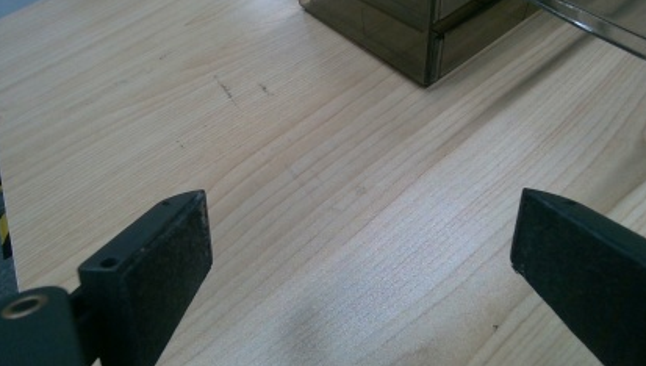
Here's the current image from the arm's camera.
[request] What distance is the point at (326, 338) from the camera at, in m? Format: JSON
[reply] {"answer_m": 0.136}
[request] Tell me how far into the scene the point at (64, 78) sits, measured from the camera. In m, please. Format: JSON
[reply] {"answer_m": 0.268}
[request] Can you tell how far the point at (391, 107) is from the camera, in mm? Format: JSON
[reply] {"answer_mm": 195}
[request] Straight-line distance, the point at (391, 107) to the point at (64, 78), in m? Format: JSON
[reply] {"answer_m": 0.257}
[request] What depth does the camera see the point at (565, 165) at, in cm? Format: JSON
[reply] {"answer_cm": 15.8}
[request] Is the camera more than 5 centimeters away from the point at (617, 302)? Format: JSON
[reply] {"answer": true}
